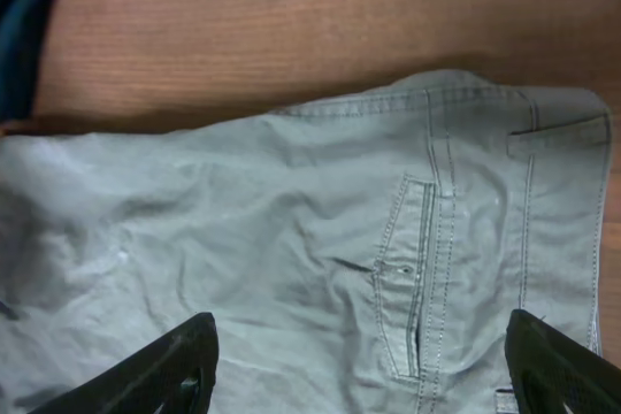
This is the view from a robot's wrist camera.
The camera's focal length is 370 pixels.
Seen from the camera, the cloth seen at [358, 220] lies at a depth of 10.3 inches.
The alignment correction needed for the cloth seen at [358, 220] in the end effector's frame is 0.1 inches to the left and 1.9 inches down.
